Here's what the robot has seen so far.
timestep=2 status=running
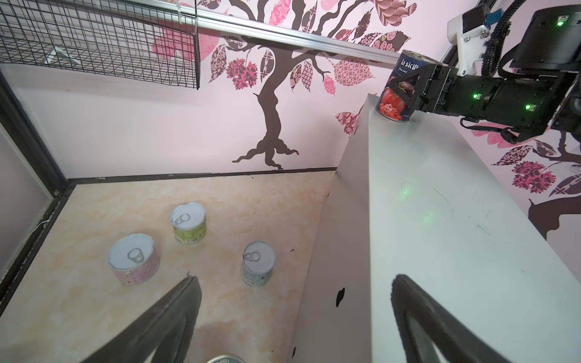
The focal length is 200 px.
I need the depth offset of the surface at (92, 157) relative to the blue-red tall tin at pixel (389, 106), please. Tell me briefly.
14.9 cm more distance.
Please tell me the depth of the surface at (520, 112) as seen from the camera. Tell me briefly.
26.3 cm.
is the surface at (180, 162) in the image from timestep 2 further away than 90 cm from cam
no
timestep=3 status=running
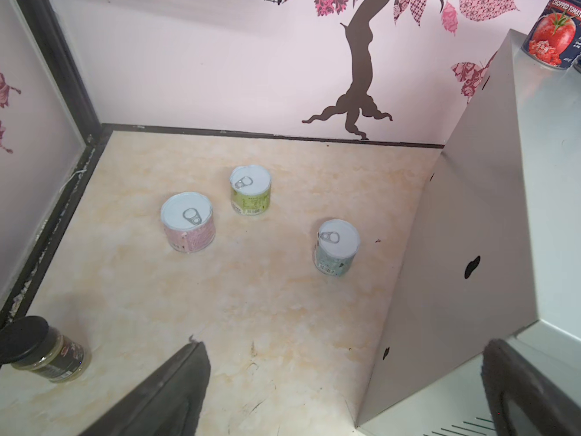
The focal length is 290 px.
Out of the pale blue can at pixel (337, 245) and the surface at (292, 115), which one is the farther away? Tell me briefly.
The surface at (292, 115) is deeper.
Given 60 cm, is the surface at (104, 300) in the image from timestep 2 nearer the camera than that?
yes
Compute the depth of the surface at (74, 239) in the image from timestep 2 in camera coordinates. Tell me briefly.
About 44.7 cm from the camera.
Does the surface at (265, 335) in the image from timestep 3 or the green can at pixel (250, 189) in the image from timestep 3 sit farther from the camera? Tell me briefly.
That would be the green can at pixel (250, 189) in the image from timestep 3.
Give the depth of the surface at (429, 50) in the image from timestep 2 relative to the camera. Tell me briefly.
Roughly 70.8 cm.
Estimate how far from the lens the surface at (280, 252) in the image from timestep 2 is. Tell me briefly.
The depth is 53.2 cm.
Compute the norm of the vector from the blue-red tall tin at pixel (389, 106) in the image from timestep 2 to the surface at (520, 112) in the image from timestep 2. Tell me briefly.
They're about 18.3 cm apart.
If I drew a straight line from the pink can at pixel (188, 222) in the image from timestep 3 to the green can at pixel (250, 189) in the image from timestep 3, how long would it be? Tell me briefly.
Approximately 11.4 cm.
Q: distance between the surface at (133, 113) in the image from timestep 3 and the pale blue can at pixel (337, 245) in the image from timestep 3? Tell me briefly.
54.1 cm
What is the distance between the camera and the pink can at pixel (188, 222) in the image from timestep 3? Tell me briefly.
I'd estimate 49.3 cm.
